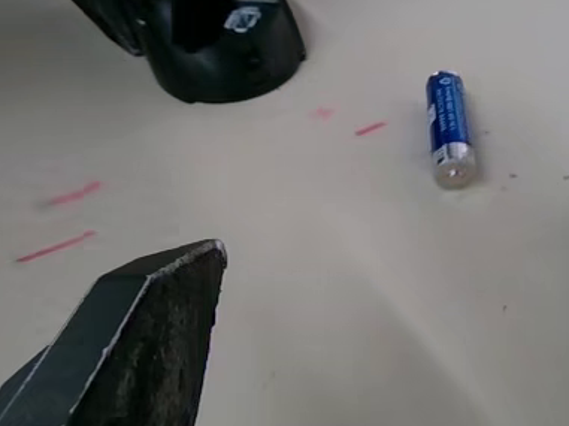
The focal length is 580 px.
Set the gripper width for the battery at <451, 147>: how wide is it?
around 1.2 cm

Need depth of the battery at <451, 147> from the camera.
around 18.2 cm

